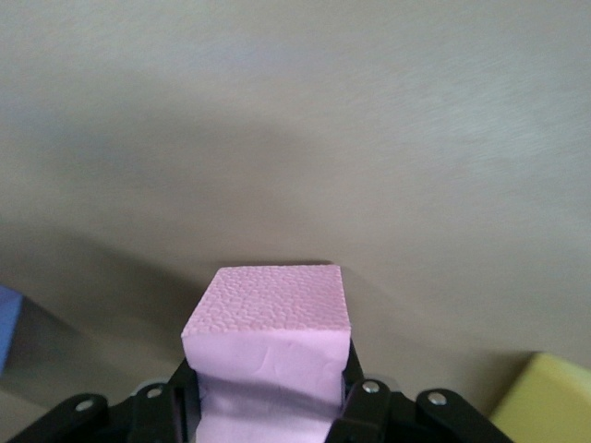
Depth ordering question: the pink block at (x=269, y=327) in front of the point at (x=44, y=394) relative to the camera? Yes.
Estimate depth: the point at (x=235, y=416). Answer in a sentence. I'd estimate 0.128 metres.
What's the range from the camera to the point at (x=368, y=96)? Answer in a sentence. Its depth is about 0.161 metres.
